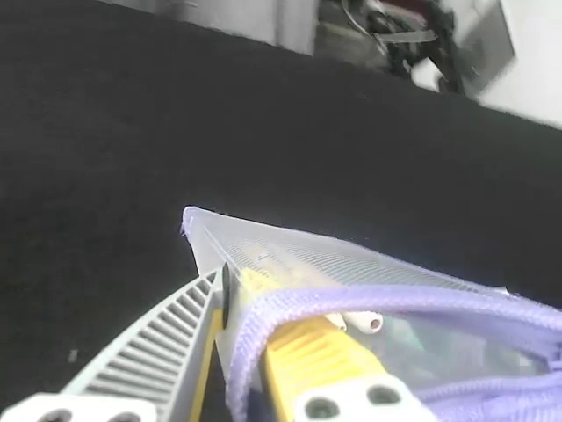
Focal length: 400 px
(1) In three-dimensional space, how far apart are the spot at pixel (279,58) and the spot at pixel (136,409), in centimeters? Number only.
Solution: 37.0
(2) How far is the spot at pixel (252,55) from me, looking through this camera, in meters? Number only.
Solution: 0.387
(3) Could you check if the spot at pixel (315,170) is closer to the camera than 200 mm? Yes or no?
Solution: No
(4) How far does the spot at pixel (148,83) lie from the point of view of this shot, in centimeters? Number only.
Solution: 35.7
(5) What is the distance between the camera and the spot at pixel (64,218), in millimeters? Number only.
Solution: 297
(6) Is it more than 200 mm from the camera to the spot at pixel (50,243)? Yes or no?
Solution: Yes
